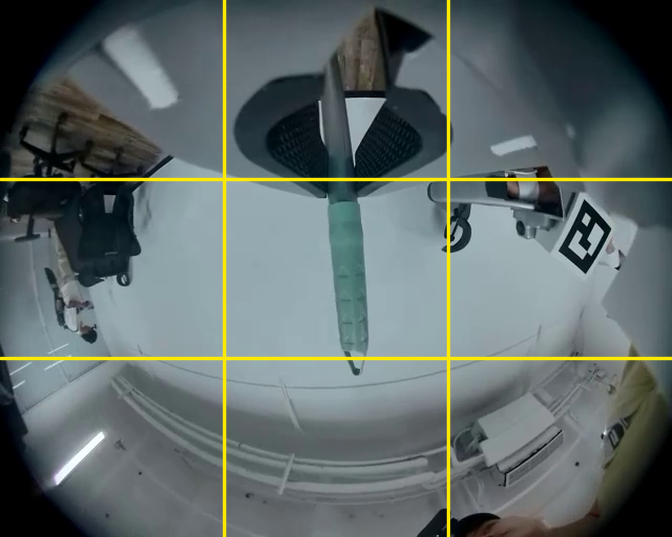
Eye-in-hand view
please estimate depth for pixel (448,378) 102.6 centimeters
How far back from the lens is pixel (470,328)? 95.4 centimeters
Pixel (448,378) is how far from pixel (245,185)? 210.1 centimeters
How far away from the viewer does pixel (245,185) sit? 86.4 centimeters
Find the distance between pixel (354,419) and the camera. 112.5 centimeters
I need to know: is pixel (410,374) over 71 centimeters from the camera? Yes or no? Yes
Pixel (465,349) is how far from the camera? 98.2 centimeters
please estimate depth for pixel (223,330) 103.6 centimeters
